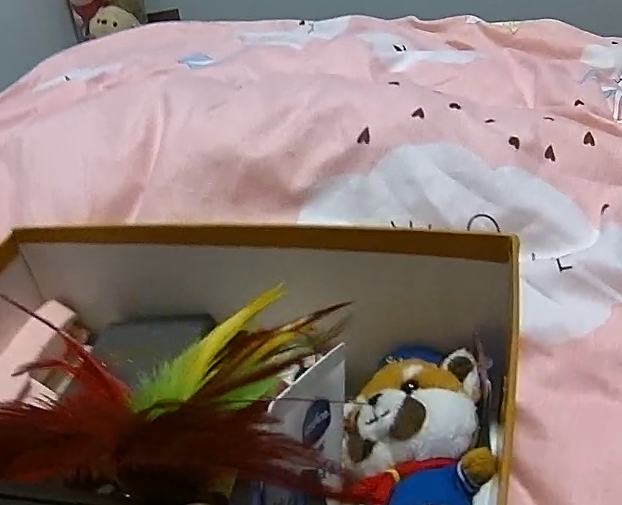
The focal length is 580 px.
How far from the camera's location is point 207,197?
0.43m

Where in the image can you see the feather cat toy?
(173, 413)

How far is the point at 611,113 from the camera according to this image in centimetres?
52.8

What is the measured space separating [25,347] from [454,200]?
29.1 cm

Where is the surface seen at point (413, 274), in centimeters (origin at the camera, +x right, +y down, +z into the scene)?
(4.8, 1.0, 27.2)

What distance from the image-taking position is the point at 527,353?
0.31m

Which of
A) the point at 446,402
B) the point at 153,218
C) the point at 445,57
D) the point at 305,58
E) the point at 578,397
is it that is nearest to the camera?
the point at 446,402

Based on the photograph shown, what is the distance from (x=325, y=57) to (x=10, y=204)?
0.38 m

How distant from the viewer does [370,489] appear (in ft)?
0.74

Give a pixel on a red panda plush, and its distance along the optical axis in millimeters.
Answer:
[408, 429], 237 millimeters

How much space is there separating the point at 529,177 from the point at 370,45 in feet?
1.07

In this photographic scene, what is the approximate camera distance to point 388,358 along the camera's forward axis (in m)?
0.30

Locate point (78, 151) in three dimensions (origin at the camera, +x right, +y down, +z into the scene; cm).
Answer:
(-19.5, -9.1, 46.9)

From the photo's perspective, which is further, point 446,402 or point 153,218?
point 153,218

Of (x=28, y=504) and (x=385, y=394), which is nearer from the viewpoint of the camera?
(x=28, y=504)

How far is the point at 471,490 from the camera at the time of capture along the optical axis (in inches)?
8.66

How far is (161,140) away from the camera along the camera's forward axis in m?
0.47

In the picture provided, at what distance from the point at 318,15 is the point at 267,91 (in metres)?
1.58

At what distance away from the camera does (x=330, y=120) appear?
1.444 ft
